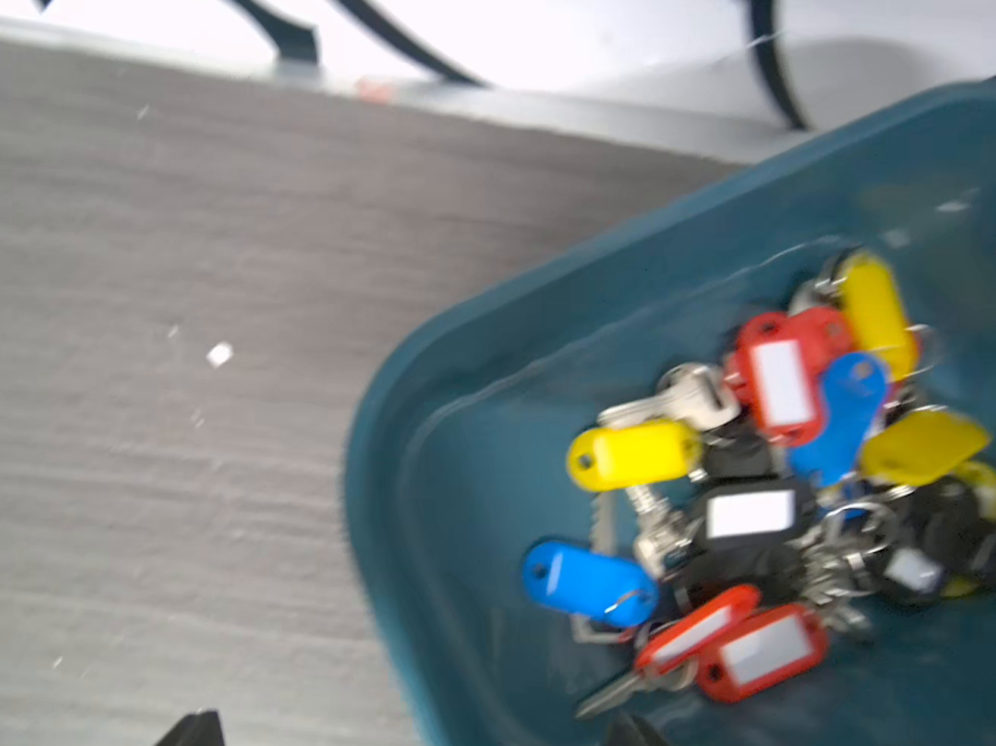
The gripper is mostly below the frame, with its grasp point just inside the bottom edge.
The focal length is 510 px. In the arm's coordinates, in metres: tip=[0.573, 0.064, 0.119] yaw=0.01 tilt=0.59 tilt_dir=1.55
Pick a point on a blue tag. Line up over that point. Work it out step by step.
Blue tag: pixel (577, 581)
Where the gripper would land: (425, 622)
Gap right in the image ≈ 0.058 m
Gap up in the image ≈ 0.016 m
Image right, in the arm's axes = (cos(yaw), sin(yaw)) = (cos(0.01), sin(0.01)) = (1.000, 0.010)
Image up, in the arm's axes = (-sin(yaw), cos(yaw)) = (-0.010, 1.000)
Move = gap right * image right + gap up * image up = 0.058 * (1.000, 0.010) + 0.016 * (-0.010, 1.000) = (0.058, 0.017) m
New position = tip + move = (0.573, 0.064) + (0.058, 0.017) = (0.631, 0.081) m
Distance to move = sqrt(0.058^2 + 0.017^2) = 0.060 m
Already lined up (within 0.02 m)? 0.060 >= 0.02, so no
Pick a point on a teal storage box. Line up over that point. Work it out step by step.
Teal storage box: pixel (981, 183)
Where the gripper would land: (425, 622)
Gap right in the image ≈ 0.193 m
Gap up in the image ≈ 0.148 m
Image right, in the arm's axes = (cos(yaw), sin(yaw)) = (cos(0.01), sin(0.01)) = (1.000, 0.010)
Image up, in the arm's axes = (-sin(yaw), cos(yaw)) = (-0.010, 1.000)
Move = gap right * image right + gap up * image up = 0.193 * (1.000, 0.010) + 0.148 * (-0.010, 1.000) = (0.192, 0.150) m
New position = tip + move = (0.573, 0.064) + (0.192, 0.150) = (0.765, 0.214) m
Distance to move = sqrt(0.192^2 + 0.150^2) = 0.244 m
Already lined up (within 0.02 m)? 0.244 >= 0.02, so no
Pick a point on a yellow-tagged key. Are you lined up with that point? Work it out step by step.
Yellow-tagged key: pixel (653, 451)
Where the gripper would land: (425, 622)
Gap right in the image ≈ 0.088 m
Gap up in the image ≈ 0.063 m
Image right, in the arm's axes = (cos(yaw), sin(yaw)) = (cos(0.01), sin(0.01)) = (1.000, 0.010)
Image up, in the arm's axes = (-sin(yaw), cos(yaw)) = (-0.010, 1.000)
Move = gap right * image right + gap up * image up = 0.088 * (1.000, 0.010) + 0.063 * (-0.010, 1.000) = (0.087, 0.064) m
New position = tip + move = (0.573, 0.064) + (0.087, 0.064) = (0.660, 0.128) m
Distance to move = sqrt(0.087^2 + 0.064^2) = 0.108 m
Lined up (within 0.02 m)? 0.108 >= 0.02, so no
